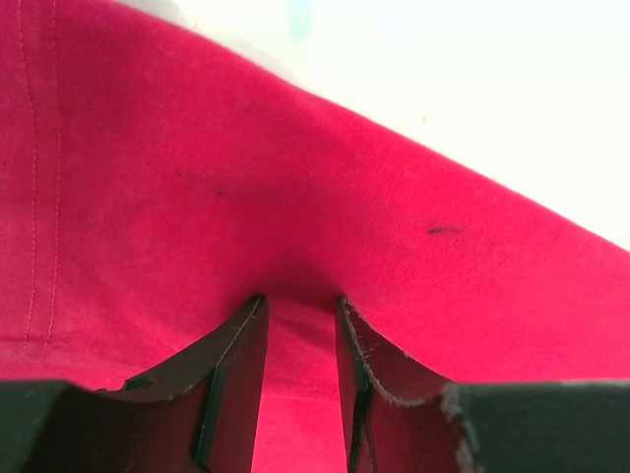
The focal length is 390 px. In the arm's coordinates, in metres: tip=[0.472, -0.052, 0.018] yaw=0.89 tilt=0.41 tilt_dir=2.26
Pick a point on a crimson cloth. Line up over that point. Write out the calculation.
Crimson cloth: pixel (178, 182)
Spot straight below the gripper: (300, 301)
Gap right in the image: about -0.039 m
Gap up in the image: about 0.048 m
Image right, in the arm's axes = (cos(yaw), sin(yaw)) = (cos(0.89), sin(0.89)) = (0.629, 0.777)
Image up, in the arm's axes = (-sin(yaw), cos(yaw)) = (-0.777, 0.629)
Move = gap right * image right + gap up * image up = -0.039 * (0.629, 0.777) + 0.048 * (-0.777, 0.629) = (-0.062, 0.000) m
Goal = tip + move = (0.472, -0.052) + (-0.062, 0.000) = (0.410, -0.052) m
Distance to move = sqrt((-0.062)^2 + 0.000^2) = 0.062 m
Lined up before moving (within 0.02 m)? 0.062 >= 0.02, so no
